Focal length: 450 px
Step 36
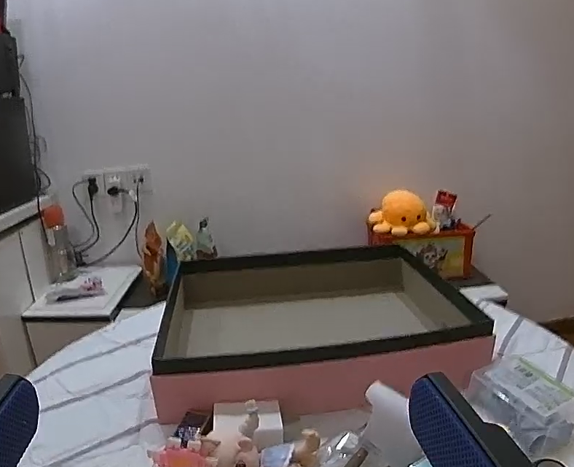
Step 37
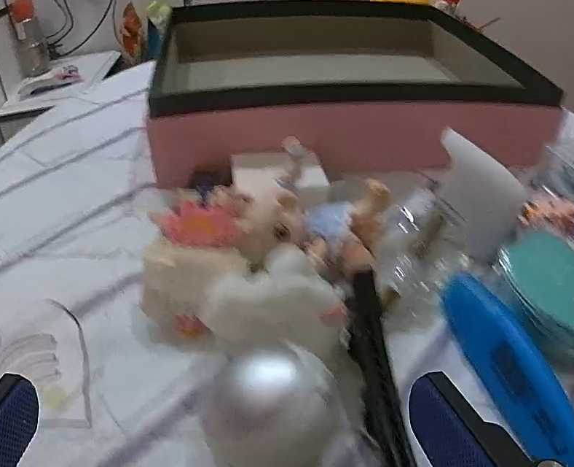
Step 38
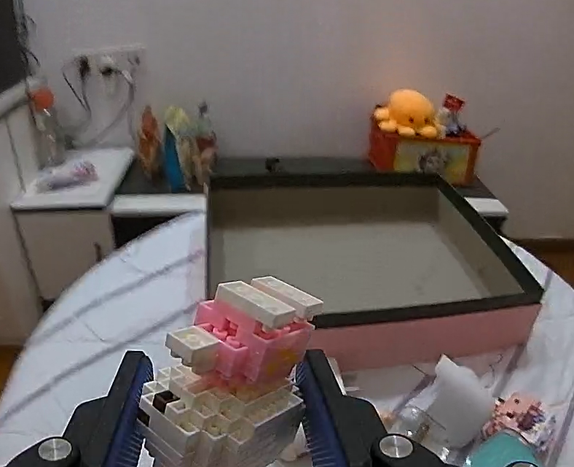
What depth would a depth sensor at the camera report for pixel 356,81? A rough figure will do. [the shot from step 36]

From where the picture was taken, pixel 356,81 is about 1.4 metres away.

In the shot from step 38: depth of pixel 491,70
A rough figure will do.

Along the camera's viewing axis, pixel 491,70 is 1.4 metres out.

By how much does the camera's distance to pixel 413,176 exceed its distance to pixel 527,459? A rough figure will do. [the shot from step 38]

Relative to the camera, pixel 413,176 is deeper than pixel 527,459 by 0.3 metres.

